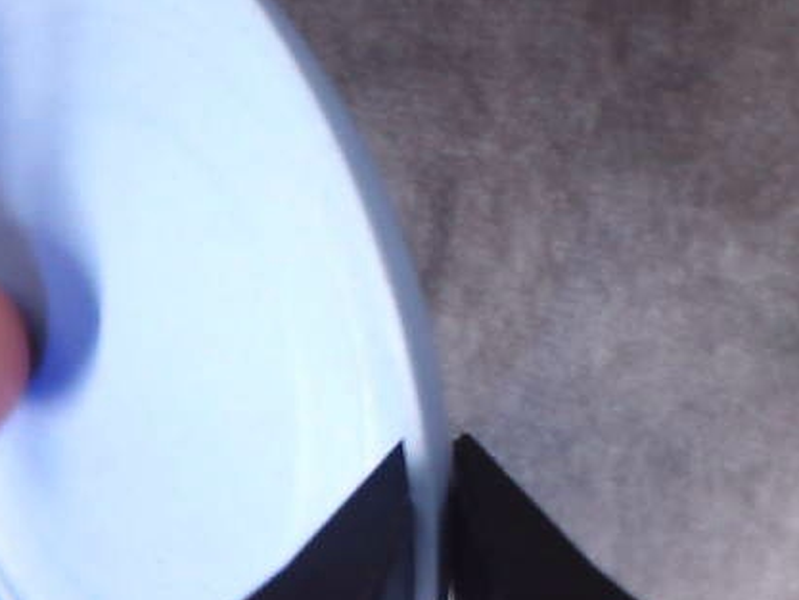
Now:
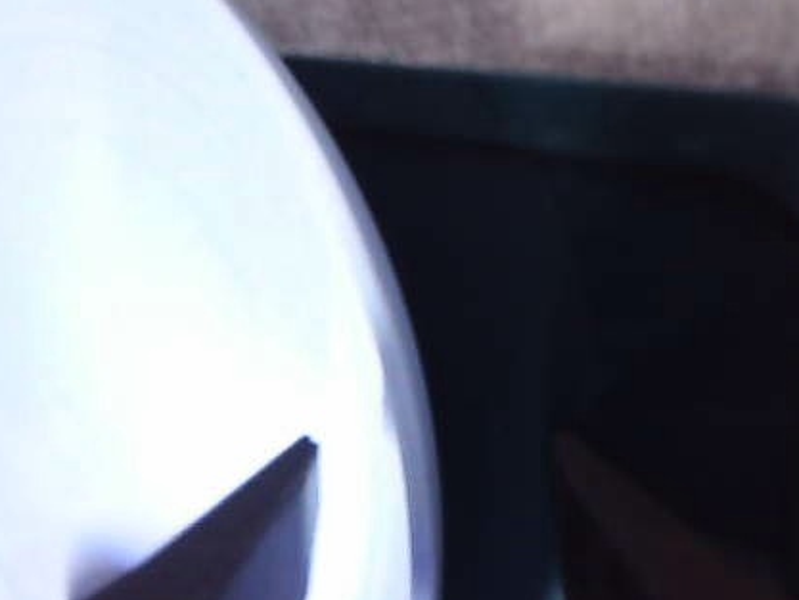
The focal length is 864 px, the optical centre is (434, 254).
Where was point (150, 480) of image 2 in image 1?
out of view
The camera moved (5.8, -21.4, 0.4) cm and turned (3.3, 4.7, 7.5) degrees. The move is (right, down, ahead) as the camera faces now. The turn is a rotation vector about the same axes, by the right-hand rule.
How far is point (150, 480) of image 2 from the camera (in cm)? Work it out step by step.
Same point in image 1: out of view, so can't triangulate
Estimated depth ≈ 16.5 cm
